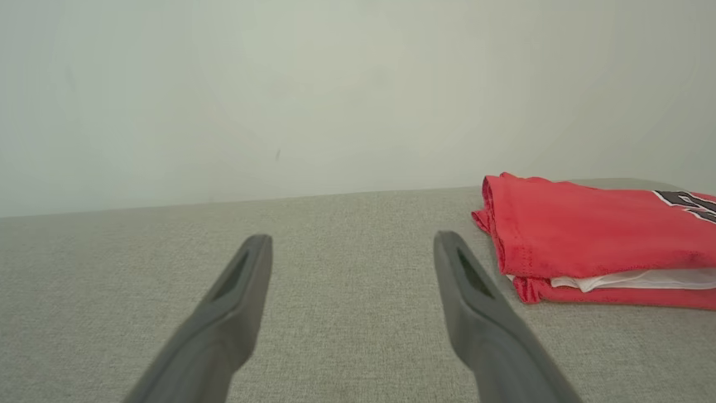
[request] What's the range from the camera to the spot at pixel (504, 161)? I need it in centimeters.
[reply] approx. 58.2cm
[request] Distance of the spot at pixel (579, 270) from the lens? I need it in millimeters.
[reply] approx. 250mm
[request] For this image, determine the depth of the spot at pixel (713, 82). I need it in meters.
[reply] approx. 0.516m
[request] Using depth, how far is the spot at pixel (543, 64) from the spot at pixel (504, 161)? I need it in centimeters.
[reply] approx. 13.5cm
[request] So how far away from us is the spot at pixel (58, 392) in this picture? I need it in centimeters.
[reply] approx. 22.6cm
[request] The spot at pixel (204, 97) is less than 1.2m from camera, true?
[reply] yes
